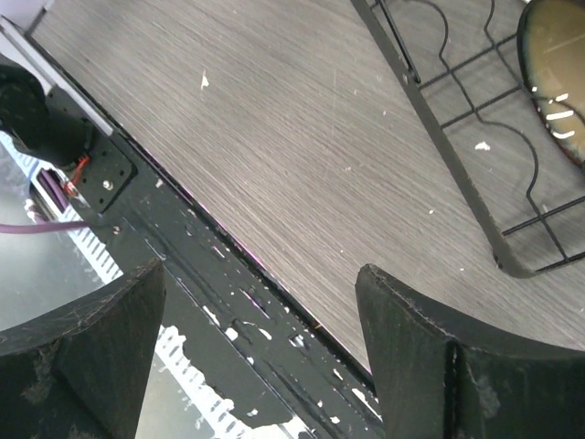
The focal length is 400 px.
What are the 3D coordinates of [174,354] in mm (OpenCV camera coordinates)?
(-115, 131, 374)

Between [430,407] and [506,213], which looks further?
[506,213]

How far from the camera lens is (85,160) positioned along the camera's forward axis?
0.45 meters

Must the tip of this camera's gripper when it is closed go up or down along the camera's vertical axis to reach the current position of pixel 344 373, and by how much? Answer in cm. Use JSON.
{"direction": "down", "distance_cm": 10.4}

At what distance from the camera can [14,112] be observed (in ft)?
1.17

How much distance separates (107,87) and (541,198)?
1.550 ft

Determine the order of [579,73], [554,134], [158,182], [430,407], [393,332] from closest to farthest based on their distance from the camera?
[430,407], [393,332], [579,73], [554,134], [158,182]

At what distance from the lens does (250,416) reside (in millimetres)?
337

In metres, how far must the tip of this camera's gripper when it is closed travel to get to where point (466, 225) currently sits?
0.22

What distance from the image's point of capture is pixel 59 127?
0.41 metres

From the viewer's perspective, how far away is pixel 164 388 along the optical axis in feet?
1.22

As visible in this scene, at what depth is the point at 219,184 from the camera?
1.293 ft

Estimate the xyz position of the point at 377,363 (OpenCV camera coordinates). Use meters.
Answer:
(0.026, 0.045, 0.124)

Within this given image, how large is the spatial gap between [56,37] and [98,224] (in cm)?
29.8

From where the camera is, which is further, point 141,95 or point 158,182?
point 141,95

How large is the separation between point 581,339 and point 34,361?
12.64 inches

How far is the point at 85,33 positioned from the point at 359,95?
39.4 cm

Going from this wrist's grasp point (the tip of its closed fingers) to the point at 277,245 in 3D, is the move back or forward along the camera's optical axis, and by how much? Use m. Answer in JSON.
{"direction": "forward", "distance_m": 0.213}

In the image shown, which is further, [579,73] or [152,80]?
[152,80]

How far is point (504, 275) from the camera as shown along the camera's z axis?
0.30 meters

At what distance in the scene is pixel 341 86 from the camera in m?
0.37

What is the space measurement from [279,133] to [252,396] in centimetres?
24.0

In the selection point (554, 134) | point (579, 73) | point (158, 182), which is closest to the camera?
point (579, 73)

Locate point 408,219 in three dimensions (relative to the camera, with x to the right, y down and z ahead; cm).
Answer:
(9.3, 0.0, 32.6)

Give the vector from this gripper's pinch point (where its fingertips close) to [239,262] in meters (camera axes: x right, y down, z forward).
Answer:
(-0.038, 0.021, 0.223)

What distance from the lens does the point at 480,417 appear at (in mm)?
66

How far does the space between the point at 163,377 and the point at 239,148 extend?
0.775 feet
